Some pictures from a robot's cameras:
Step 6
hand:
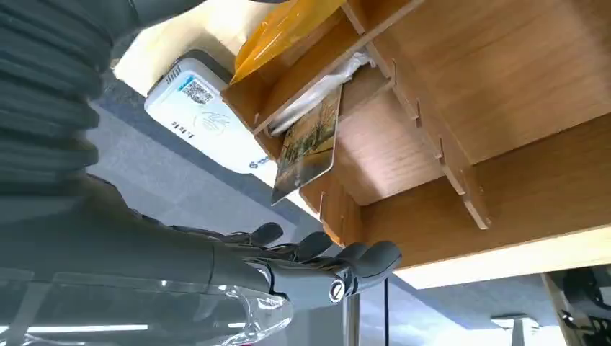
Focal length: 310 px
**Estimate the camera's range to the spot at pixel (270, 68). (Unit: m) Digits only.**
0.232

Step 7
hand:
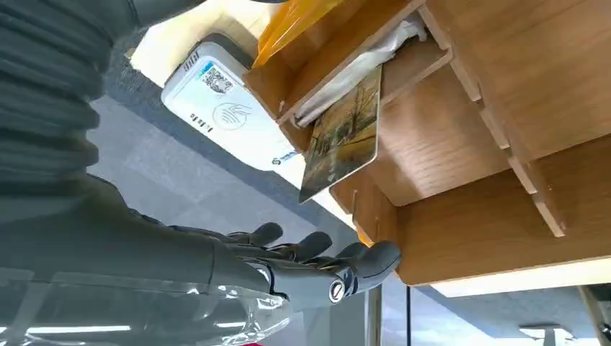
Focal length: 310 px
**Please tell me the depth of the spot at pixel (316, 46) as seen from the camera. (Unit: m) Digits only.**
0.200

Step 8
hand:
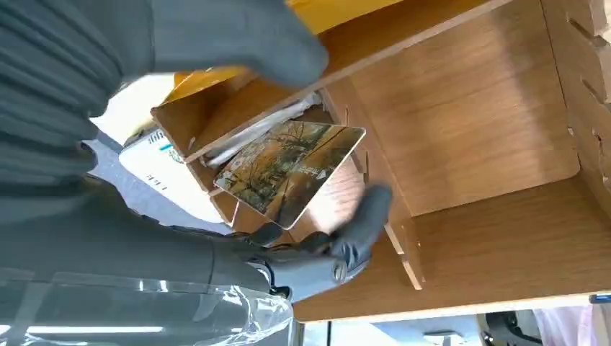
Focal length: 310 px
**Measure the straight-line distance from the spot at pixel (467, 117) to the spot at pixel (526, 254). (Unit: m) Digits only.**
0.081

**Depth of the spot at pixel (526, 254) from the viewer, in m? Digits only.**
0.167

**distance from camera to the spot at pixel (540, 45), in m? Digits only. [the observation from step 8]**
0.150

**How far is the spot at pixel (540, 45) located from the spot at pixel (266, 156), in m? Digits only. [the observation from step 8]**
0.146

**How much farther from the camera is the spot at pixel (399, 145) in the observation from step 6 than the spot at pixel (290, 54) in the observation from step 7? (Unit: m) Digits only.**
0.038

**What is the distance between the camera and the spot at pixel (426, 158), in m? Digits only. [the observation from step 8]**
0.200

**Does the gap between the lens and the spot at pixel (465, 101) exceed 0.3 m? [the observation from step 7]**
no

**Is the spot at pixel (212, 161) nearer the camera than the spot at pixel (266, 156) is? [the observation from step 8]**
no

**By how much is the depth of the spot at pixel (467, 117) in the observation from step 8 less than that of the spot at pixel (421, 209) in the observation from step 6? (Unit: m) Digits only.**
0.078

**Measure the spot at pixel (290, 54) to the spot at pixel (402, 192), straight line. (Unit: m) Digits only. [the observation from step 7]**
0.138

